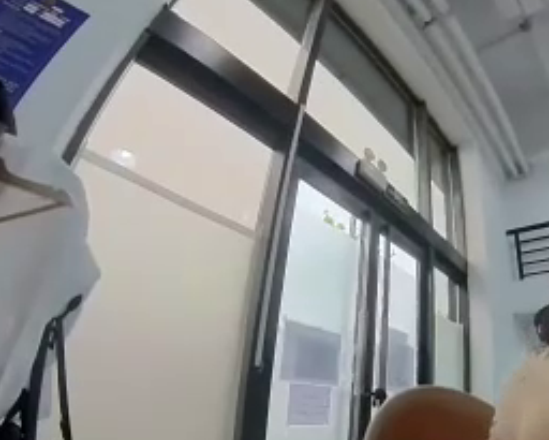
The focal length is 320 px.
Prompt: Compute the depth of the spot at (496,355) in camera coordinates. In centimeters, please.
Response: 260.2 centimeters

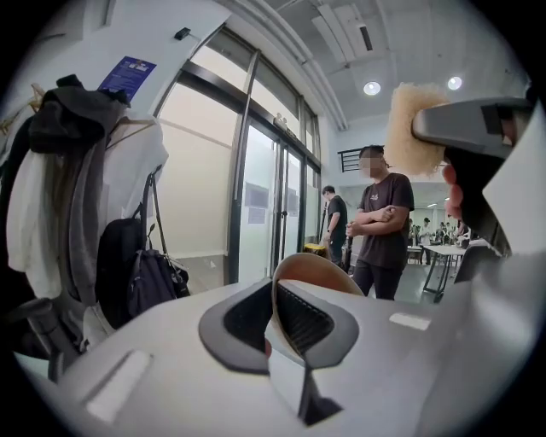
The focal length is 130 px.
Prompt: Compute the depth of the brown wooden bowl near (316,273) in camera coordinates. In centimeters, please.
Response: 14.1 centimeters

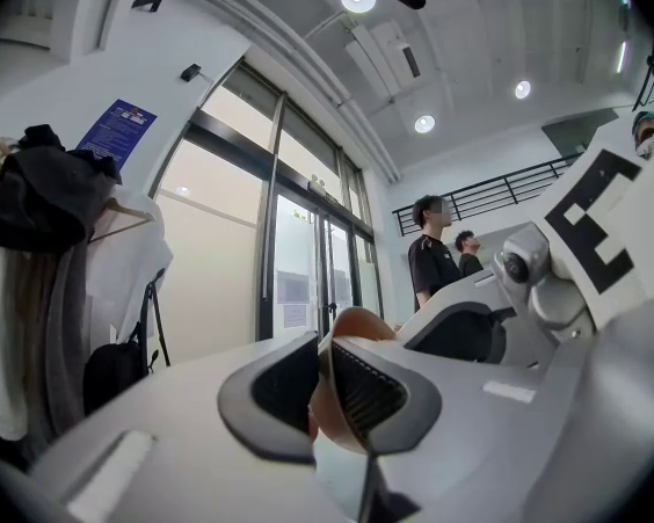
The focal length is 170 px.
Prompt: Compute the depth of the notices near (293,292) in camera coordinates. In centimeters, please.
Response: 168.4 centimeters

